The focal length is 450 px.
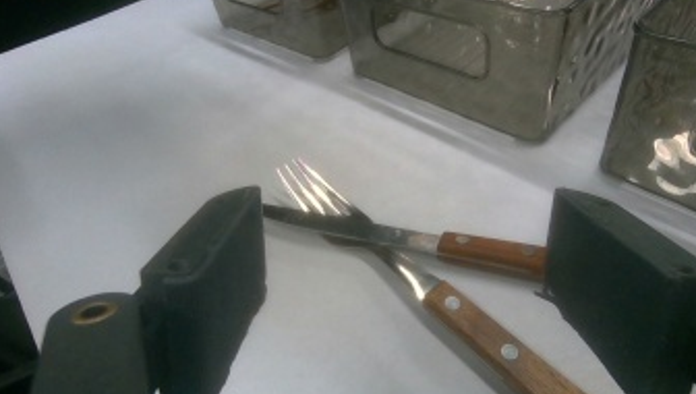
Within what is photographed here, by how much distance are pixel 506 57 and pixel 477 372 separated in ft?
0.48

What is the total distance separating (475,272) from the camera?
0.641ft

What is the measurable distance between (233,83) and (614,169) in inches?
10.42

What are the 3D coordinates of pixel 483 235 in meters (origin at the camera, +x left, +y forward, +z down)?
(-0.063, 0.209, 0.018)

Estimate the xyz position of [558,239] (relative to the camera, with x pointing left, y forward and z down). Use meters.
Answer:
(-0.045, 0.095, 0.009)

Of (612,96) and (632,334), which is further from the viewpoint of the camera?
(612,96)

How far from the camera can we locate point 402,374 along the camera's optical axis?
171 mm

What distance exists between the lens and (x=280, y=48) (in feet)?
1.23

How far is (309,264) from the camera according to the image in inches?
8.45

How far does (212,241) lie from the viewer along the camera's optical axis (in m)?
0.08

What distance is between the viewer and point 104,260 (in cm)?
23.9

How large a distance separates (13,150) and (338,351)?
0.962 ft

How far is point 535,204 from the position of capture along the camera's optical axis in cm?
21.6

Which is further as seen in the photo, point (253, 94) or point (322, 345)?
point (253, 94)

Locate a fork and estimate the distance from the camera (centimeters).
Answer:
(444,299), 17.4 centimeters

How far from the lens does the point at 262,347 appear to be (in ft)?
0.62

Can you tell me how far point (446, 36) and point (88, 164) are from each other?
24.3 centimetres

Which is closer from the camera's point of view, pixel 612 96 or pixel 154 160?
pixel 612 96

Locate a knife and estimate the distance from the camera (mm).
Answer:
(421,241), 202 mm
